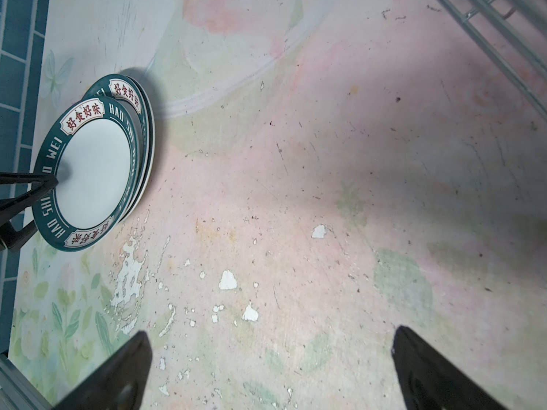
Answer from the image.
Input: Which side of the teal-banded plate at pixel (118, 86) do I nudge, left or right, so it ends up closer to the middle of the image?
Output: left
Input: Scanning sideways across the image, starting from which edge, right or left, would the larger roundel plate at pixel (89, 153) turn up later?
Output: right
